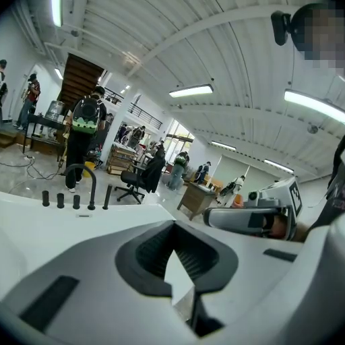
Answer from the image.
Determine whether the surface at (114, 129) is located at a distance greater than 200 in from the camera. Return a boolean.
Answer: false
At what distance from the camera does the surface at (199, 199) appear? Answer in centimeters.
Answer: 187.4
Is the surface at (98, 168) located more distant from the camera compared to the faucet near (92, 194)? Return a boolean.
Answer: true
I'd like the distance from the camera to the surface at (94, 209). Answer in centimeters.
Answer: 54.1
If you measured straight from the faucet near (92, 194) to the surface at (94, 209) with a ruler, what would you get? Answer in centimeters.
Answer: 10.8
